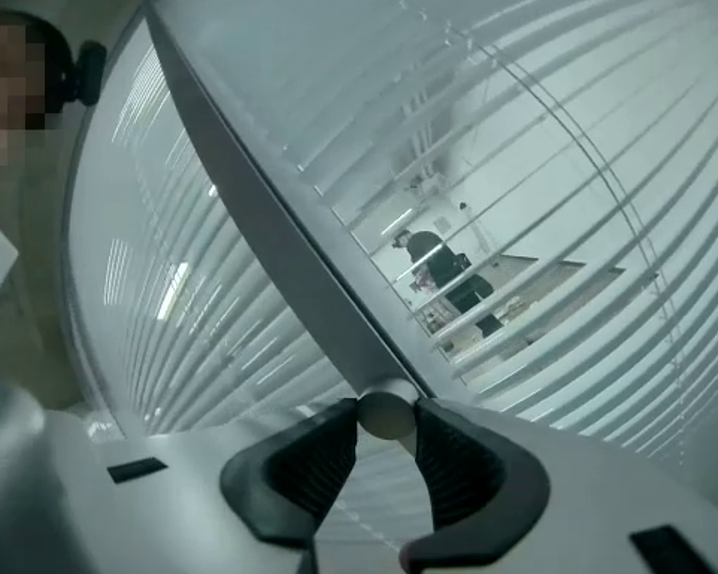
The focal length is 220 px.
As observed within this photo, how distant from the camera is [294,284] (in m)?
0.113

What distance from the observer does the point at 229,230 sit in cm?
16.1

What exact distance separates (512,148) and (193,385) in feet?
1.222

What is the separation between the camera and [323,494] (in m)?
0.072

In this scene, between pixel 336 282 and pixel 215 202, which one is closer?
pixel 336 282

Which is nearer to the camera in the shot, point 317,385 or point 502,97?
point 502,97

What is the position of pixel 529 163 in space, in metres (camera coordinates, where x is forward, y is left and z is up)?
(0.086, -0.084, 0.064)

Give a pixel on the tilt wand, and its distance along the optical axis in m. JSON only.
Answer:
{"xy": [285, 254], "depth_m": 0.113}

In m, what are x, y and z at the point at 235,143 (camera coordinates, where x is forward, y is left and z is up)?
(0.130, 0.086, 0.096)

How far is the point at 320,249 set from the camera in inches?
4.28

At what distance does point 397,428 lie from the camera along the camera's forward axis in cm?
9.5

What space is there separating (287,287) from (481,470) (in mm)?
113

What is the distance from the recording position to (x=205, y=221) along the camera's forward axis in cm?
17.2

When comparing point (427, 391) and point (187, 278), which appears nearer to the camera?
point (427, 391)

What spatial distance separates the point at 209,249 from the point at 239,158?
9.1cm

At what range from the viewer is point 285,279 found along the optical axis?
116 millimetres

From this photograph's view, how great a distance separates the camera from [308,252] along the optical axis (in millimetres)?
108

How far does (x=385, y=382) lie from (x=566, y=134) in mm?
161
